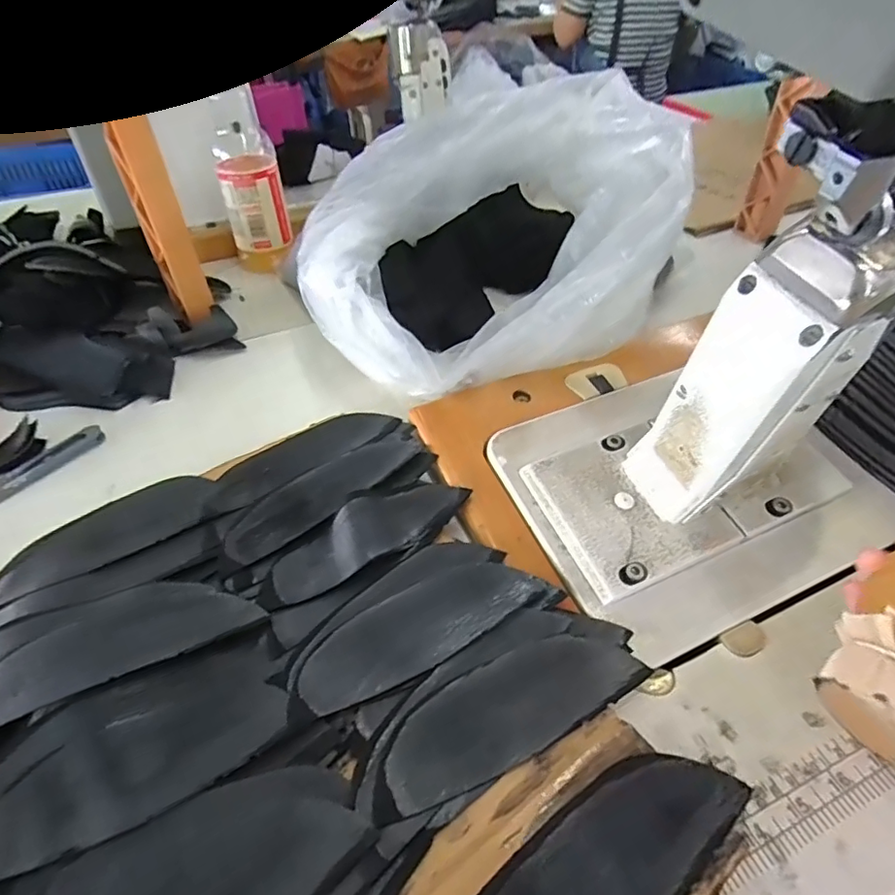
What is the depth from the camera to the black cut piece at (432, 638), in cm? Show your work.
Edges: (299, 698), (538, 579)
Actual span across the view ~ 14.8 cm
Span in the image = sqrt((538 - 299)**2 + (698 - 579)**2) = 267 px
Focal length ~ 560 px
Depth = focal length * actual span / span in the image = 560 * 14.8 / 267 = 31.0 cm
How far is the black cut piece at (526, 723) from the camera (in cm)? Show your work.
Edges: (390, 799), (628, 653)
Actual span across the view ~ 13.9 cm
Span in the image = sqrt((628 - 390)**2 + (799 - 653)**2) = 279 px
Depth = focal length * actual span / span in the image = 560 * 13.9 / 279 = 27.9 cm
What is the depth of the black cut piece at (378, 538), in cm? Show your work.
Edges: (261, 595), (468, 491)
Actual span across the view ~ 14.3 cm
Span in the image = sqrt((468 - 261)**2 + (595 - 491)**2) = 232 px
Depth = focal length * actual span / span in the image = 560 * 14.3 / 232 = 34.5 cm
